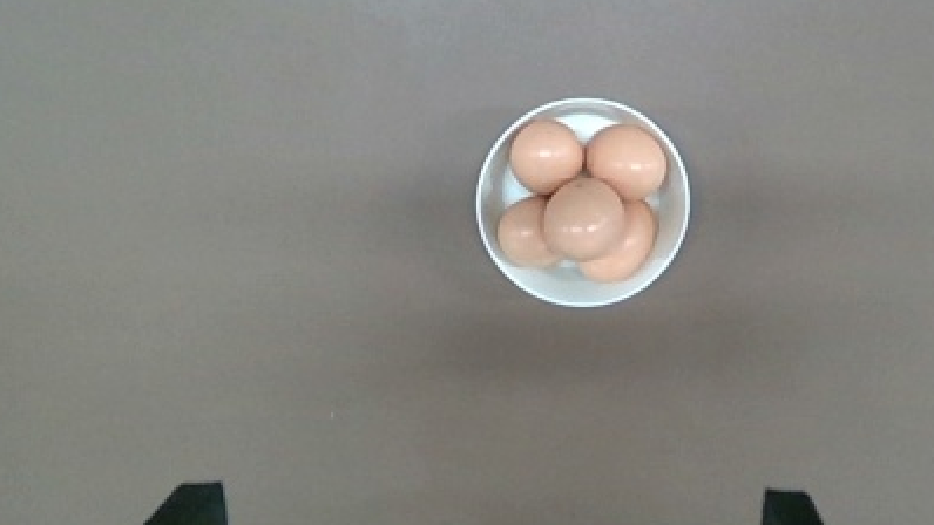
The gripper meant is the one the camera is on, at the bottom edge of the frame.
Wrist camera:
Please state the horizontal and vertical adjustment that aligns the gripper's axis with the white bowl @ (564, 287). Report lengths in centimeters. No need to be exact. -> 2 centimeters right / 4 centimeters down
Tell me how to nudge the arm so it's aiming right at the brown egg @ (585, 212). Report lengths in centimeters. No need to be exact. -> 3 centimeters right / 0 centimeters up
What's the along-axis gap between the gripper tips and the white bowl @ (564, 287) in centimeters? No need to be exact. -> 36 centimeters
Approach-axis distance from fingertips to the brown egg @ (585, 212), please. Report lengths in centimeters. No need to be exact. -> 33 centimeters
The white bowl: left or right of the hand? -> Right
